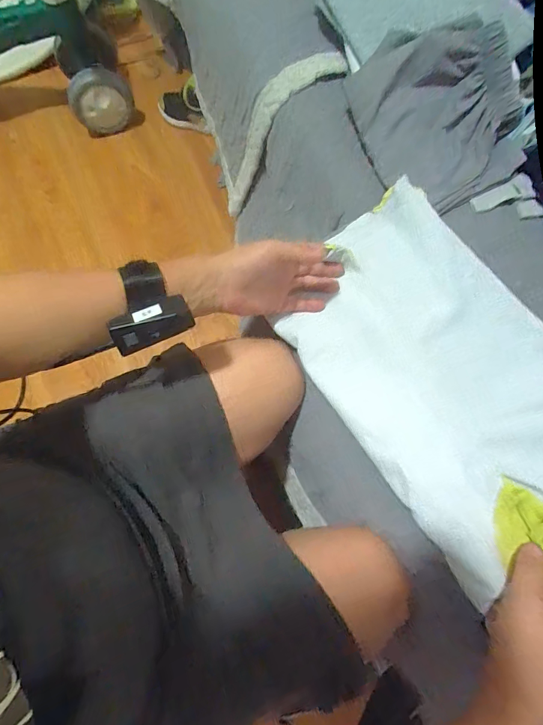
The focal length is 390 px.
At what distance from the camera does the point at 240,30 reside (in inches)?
28.11

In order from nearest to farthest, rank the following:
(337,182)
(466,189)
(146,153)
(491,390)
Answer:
(491,390), (466,189), (337,182), (146,153)

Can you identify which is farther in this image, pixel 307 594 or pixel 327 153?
pixel 327 153

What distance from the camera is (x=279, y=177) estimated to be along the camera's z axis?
68.7cm

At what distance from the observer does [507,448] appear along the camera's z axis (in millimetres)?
412

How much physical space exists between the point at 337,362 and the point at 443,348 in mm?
122

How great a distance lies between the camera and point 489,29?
18.09 inches

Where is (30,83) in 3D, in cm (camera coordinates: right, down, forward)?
(-72.4, -84.0, 118.7)

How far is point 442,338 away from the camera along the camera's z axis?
0.45 meters

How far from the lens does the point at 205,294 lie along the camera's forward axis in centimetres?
38.8

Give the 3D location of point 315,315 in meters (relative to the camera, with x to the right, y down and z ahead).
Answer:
(0.052, -0.056, 0.466)

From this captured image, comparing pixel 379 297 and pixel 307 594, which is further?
pixel 379 297

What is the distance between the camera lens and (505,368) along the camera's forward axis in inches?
17.22

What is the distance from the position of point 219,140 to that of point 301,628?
2.951ft

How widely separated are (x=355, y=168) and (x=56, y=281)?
425mm

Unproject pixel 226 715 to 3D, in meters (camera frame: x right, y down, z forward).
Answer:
(-0.040, 0.310, 0.347)

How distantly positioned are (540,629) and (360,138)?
1.838 feet

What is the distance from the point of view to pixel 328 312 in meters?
0.47

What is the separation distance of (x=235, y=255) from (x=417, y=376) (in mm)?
240

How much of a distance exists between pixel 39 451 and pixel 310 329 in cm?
30.7

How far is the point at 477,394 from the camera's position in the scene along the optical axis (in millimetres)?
435

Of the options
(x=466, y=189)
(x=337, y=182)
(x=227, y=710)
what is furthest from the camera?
(x=337, y=182)

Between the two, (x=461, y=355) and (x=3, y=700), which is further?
(x=461, y=355)
